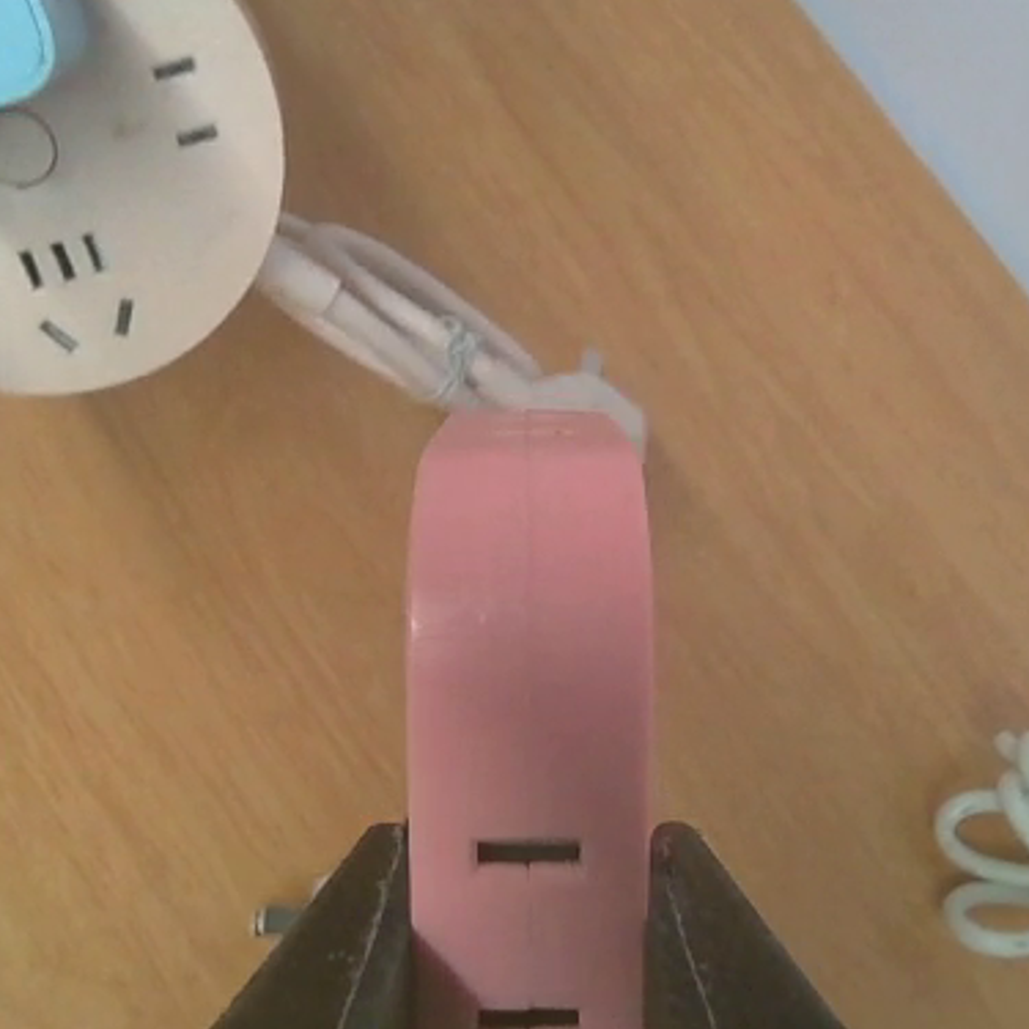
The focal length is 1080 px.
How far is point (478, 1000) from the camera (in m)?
0.074
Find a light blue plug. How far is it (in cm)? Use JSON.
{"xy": [4, 28], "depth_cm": 16.1}
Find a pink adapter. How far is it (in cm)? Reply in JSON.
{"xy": [528, 519], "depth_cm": 7.4}
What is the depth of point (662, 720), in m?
0.336
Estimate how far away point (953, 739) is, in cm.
37.6
